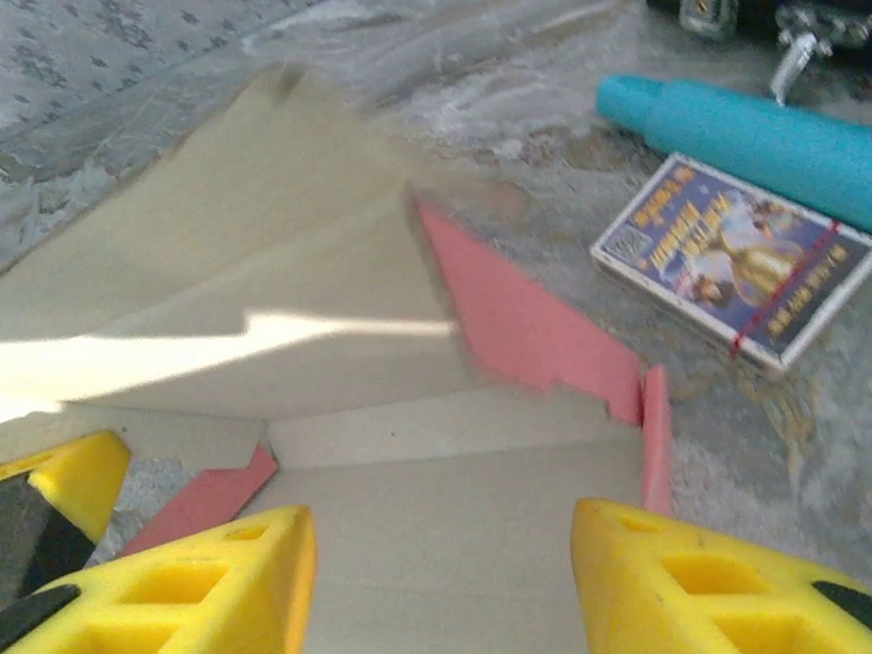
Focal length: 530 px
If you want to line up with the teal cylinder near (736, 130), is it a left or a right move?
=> right
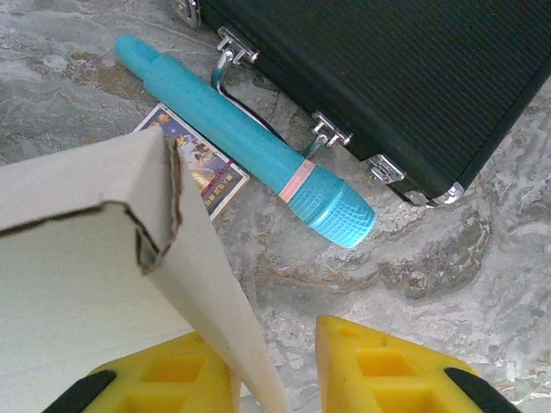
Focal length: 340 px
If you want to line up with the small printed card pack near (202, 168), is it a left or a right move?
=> left
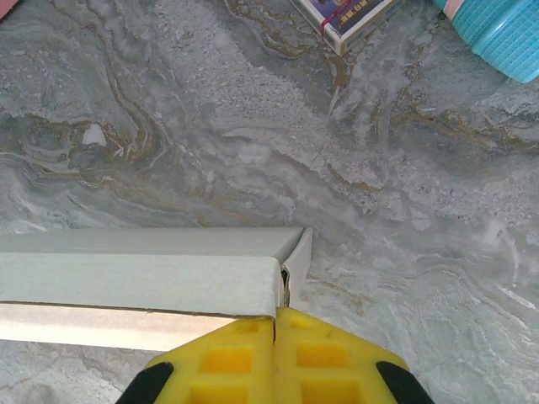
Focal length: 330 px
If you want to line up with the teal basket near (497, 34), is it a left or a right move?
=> right
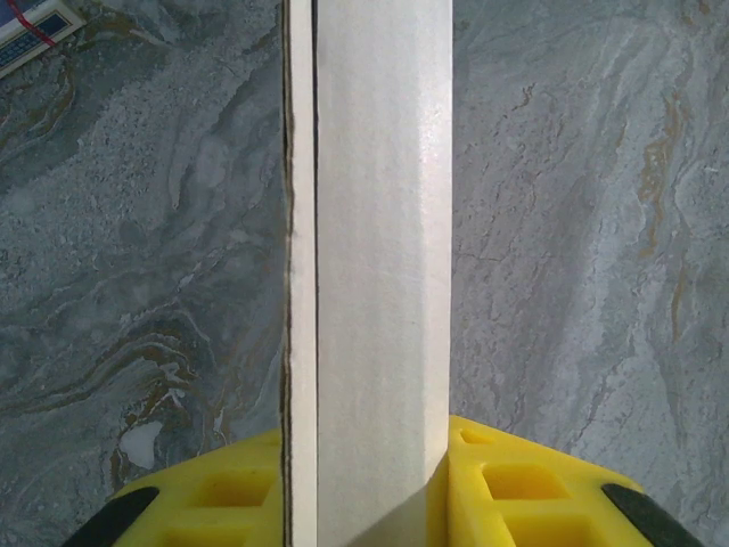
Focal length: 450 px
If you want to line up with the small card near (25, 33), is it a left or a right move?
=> left
